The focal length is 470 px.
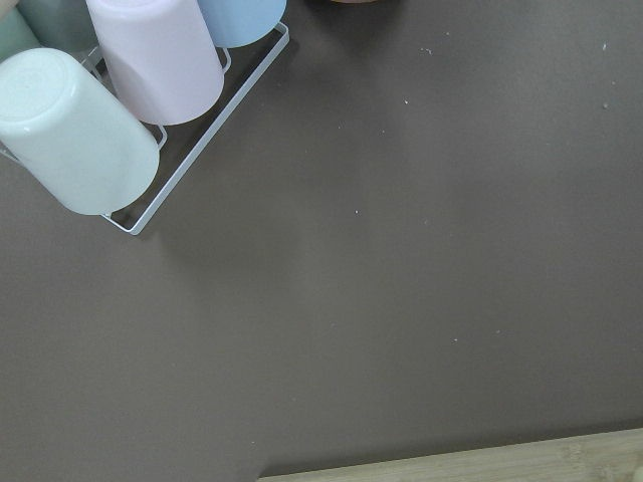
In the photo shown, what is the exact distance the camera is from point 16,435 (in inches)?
14.16

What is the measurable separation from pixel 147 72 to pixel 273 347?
0.721ft

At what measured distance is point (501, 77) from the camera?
42.2 centimetres

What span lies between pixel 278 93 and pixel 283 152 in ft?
0.18

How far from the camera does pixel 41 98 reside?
23.7cm

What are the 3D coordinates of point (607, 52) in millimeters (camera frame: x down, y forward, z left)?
(-176, 428, -263)

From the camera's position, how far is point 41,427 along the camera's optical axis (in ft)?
1.19

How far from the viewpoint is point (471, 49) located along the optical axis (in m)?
0.43

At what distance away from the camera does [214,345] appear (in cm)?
37.5

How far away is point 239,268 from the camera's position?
38.6 centimetres

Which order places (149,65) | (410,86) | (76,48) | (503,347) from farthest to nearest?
(410,86), (503,347), (76,48), (149,65)

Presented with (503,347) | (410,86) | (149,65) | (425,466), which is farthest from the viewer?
(410,86)

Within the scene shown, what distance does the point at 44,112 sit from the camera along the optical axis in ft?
0.77

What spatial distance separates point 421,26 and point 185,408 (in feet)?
1.27

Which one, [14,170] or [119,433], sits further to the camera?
[14,170]

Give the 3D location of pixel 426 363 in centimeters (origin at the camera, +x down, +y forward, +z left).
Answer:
(9.6, 37.6, -8.4)

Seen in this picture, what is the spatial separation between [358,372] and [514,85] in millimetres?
288

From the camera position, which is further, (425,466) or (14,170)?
(14,170)

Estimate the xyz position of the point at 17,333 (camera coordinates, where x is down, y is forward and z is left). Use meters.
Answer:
(0.072, 0.373, 0.244)

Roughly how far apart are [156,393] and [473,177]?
31.7 centimetres

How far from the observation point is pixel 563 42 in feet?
1.41

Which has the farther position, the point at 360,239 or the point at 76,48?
the point at 360,239

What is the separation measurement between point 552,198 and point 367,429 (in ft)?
0.82
